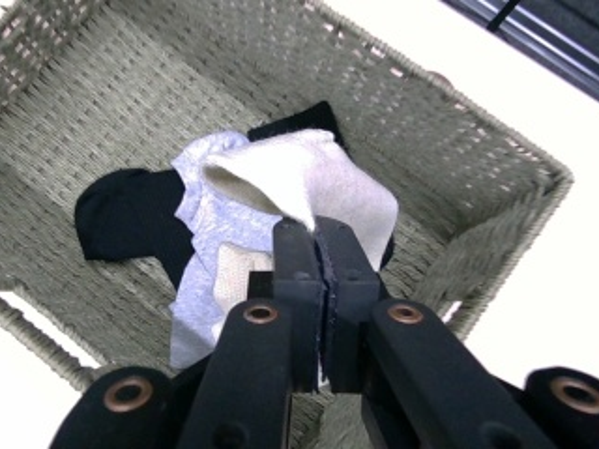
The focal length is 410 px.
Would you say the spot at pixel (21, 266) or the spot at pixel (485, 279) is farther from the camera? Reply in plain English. Of the spot at pixel (21, 266) and the spot at pixel (485, 279), the one sitting further away is the spot at pixel (21, 266).
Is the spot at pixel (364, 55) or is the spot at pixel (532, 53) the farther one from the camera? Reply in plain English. Of the spot at pixel (364, 55) and the spot at pixel (532, 53), the one with the larger depth is the spot at pixel (532, 53).
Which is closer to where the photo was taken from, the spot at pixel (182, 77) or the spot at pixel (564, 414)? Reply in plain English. Between the spot at pixel (182, 77) and the spot at pixel (564, 414), the one more in the foreground is the spot at pixel (564, 414).
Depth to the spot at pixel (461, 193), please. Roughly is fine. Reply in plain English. The spot at pixel (461, 193) has a depth from the camera of 326mm.
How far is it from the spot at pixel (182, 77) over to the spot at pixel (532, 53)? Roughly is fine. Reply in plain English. The vector from the spot at pixel (182, 77) to the spot at pixel (532, 53) has a length of 1056mm.
